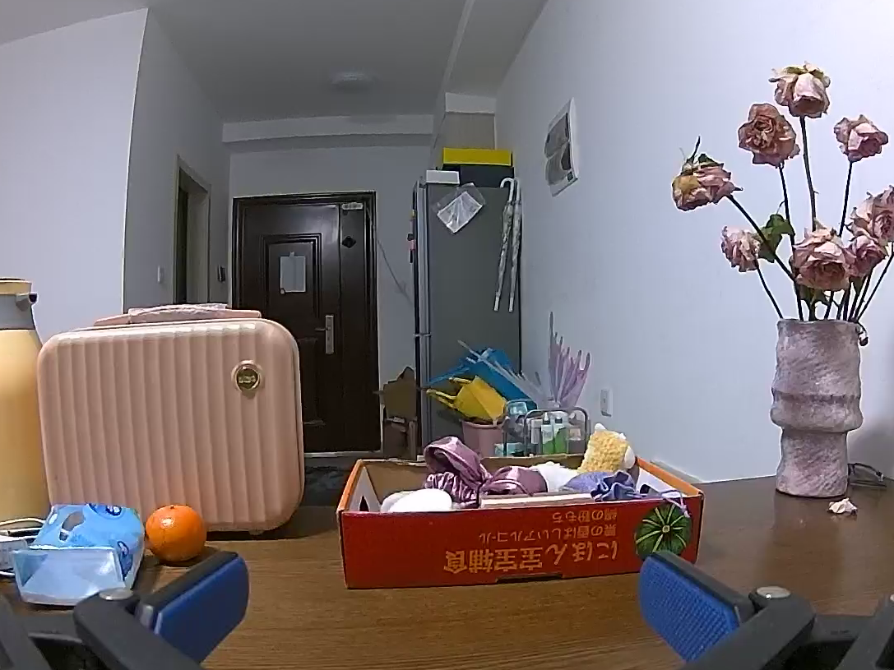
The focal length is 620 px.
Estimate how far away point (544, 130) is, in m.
2.638
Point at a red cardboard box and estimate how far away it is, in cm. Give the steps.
Pixel: (588, 538)
Edge pixels: (339, 523), (641, 523)
Apparent span = 641 - 339 = 302 px
True span ~ 26.1 cm
Distance from the camera = focal length * true span / apparent span = 620 * 26.1 / 302 = 53.6 cm
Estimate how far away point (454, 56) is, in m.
3.133
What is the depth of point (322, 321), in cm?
484.0
